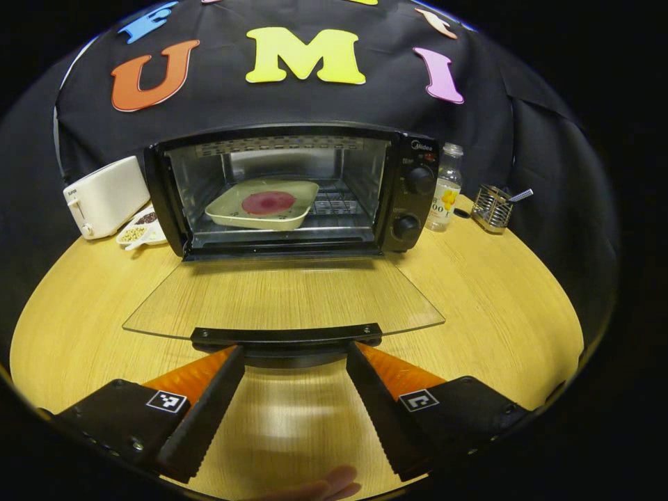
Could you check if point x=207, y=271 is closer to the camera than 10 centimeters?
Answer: No.
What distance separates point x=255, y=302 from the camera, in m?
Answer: 0.230 meters.
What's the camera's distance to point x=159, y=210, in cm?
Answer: 19.5 centimeters.
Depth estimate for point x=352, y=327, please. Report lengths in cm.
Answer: 16.2 centimeters.
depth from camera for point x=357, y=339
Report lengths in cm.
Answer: 15.3 centimeters.
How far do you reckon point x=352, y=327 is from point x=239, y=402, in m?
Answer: 0.123 meters.
